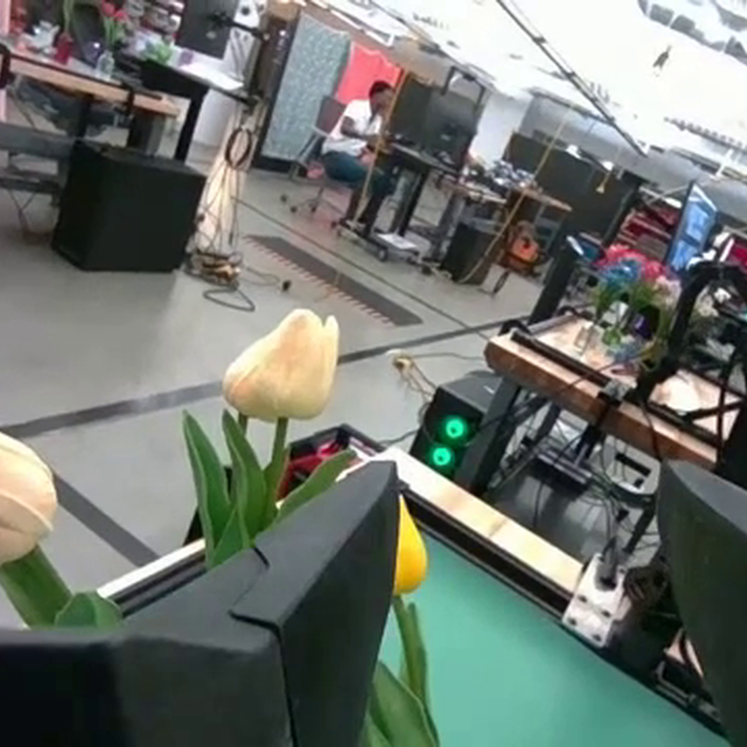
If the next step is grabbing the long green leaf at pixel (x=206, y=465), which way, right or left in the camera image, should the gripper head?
left
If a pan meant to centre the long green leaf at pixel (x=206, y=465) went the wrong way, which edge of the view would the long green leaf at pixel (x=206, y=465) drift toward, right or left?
left
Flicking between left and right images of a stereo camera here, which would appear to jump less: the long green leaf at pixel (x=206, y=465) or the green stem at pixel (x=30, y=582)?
the long green leaf
